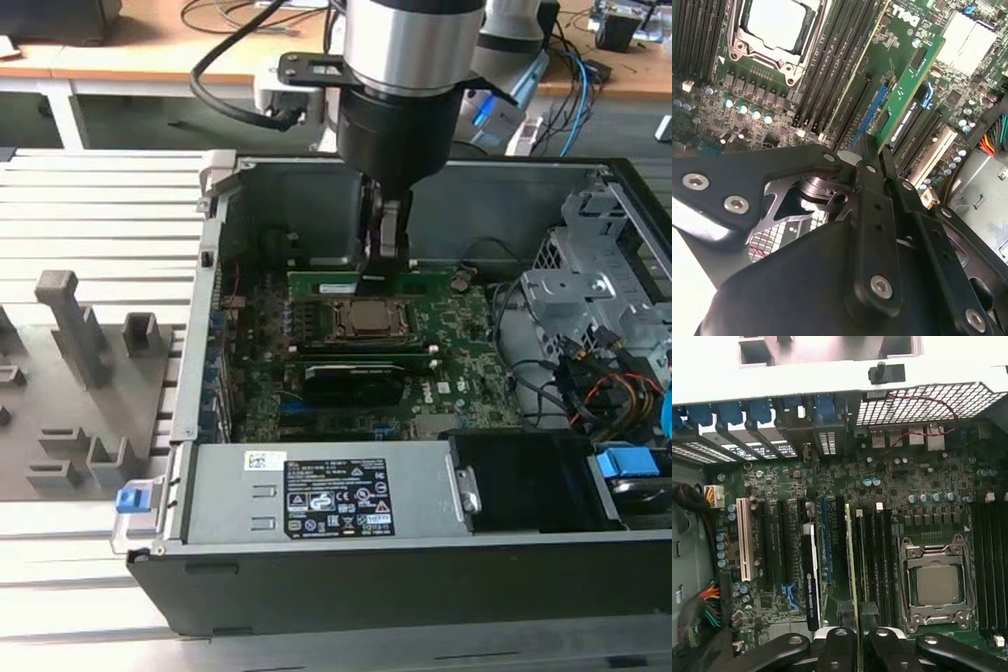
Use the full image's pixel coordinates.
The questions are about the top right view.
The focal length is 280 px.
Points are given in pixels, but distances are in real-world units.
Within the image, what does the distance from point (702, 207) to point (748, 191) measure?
0.045 feet

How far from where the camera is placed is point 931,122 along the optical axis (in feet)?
0.924

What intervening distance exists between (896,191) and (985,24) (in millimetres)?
200

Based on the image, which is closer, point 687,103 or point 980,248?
point 980,248

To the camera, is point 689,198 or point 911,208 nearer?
point 689,198

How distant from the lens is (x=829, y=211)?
0.391ft

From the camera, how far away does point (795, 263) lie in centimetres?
7.0

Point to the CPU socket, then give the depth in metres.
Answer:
[773,24], 0.242 metres

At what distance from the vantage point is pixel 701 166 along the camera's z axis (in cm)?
8.1

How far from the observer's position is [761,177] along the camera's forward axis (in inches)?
3.49

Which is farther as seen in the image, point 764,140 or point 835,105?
point 764,140

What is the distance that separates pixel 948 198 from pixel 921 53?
0.212 meters

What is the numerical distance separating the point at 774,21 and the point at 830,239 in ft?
0.732

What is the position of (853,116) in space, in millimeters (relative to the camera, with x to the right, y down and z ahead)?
(14, -53, 285)

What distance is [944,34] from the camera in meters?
0.233

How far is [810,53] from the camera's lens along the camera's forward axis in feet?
0.840

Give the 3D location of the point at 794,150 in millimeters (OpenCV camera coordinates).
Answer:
(-18, -7, 110)

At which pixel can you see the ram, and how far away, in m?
(910,77), 0.153 m

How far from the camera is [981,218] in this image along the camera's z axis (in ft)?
0.844
